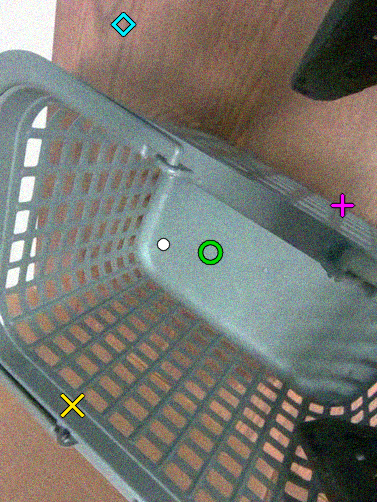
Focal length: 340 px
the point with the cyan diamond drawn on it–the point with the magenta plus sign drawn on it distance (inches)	15.0
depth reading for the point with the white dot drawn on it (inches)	20.0
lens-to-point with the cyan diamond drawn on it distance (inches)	18.6
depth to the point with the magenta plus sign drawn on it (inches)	15.7
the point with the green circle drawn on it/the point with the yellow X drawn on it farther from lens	point with the green circle drawn on it
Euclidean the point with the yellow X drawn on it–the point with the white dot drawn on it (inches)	10.0
